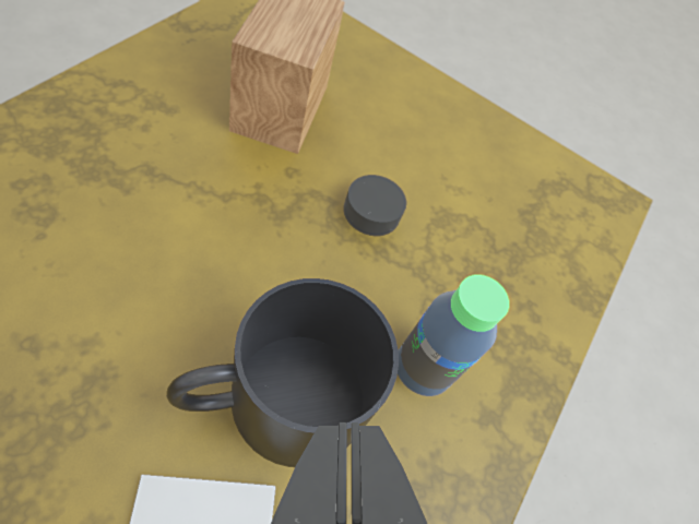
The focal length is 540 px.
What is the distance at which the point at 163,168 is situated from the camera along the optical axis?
439mm

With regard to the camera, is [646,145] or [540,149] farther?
[646,145]

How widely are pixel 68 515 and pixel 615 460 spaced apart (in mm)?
1132

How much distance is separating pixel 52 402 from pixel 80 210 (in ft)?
0.481

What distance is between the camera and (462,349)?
1.042 feet

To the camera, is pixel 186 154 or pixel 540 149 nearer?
pixel 186 154

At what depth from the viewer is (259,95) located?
1.424ft

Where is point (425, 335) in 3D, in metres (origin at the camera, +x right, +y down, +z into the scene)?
(0.047, 0.046, 0.333)

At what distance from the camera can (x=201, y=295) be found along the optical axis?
0.386 metres

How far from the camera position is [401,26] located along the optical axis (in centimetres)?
181.6

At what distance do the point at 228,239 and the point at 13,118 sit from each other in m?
0.204

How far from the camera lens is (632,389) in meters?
1.235

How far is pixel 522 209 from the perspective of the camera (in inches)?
19.67

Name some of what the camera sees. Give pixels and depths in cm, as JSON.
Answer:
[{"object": "block", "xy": [282, 69], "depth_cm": 40.8}, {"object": "mug", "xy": [299, 368], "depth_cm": 36.7}, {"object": "cap", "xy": [374, 205], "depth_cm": 43.8}, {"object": "bottle", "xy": [452, 335], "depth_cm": 31.5}]

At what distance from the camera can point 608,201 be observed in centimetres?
53.0

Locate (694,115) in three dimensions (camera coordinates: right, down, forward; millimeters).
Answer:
(1215, -518, 1898)

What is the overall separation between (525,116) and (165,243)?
5.031 ft

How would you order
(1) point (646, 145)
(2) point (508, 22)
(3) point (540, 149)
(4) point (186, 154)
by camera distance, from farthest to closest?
(2) point (508, 22)
(1) point (646, 145)
(3) point (540, 149)
(4) point (186, 154)
